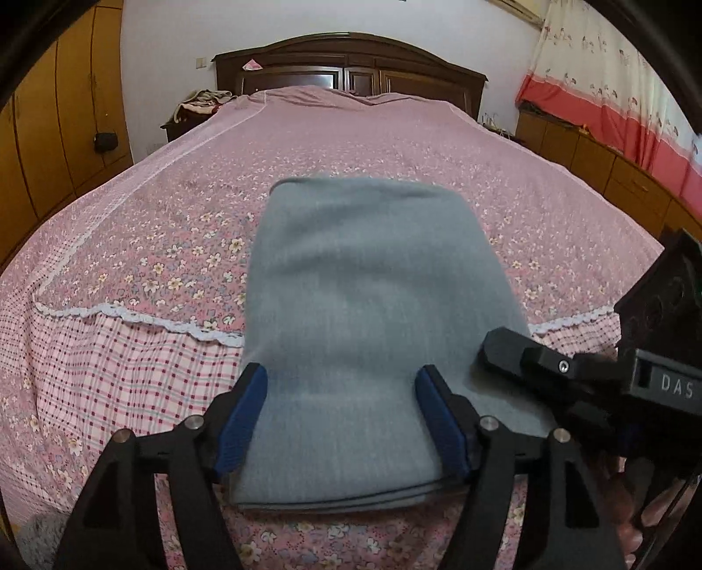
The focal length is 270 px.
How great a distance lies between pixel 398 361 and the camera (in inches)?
4.64

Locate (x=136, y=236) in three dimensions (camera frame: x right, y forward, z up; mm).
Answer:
(-199, 205, 62)

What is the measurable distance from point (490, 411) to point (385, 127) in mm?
748

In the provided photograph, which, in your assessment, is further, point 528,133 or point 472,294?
point 528,133

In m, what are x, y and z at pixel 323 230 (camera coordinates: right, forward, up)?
(-0.010, 0.170, 0.044)

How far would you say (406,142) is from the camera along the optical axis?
0.491 meters

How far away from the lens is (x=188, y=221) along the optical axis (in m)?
0.222

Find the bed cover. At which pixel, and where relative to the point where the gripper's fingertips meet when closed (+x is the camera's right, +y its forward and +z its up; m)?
[175,246], offset (-0.136, 0.062, 0.079)

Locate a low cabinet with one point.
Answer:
[614,176]

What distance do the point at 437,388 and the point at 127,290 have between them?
203 millimetres

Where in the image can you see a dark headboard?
(351, 57)

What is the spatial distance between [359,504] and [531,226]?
0.330m

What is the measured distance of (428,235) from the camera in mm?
172

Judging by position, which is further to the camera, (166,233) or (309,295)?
(166,233)

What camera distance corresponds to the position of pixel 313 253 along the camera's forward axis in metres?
0.154

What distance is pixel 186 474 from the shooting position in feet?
0.162

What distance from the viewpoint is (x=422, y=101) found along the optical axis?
1.245 meters

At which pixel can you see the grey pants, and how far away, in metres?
(372, 307), 0.134 metres

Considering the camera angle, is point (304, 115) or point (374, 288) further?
point (304, 115)

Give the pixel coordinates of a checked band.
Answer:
(109, 372)

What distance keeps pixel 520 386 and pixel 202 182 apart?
38.8 cm

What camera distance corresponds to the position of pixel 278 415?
100 mm
